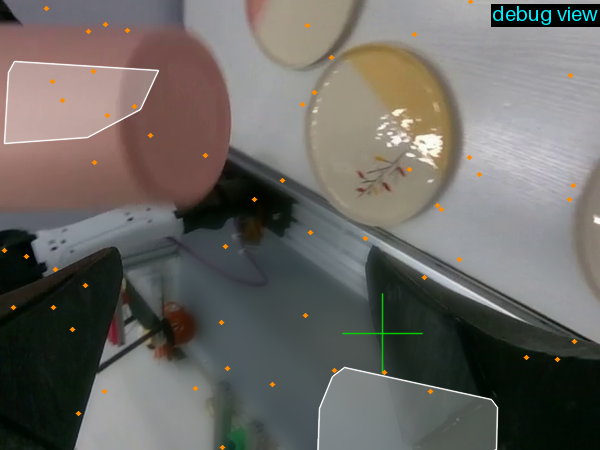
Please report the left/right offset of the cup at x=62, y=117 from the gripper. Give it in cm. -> left by 6.0 centimeters
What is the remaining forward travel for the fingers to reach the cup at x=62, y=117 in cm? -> approx. 3.2 centimeters
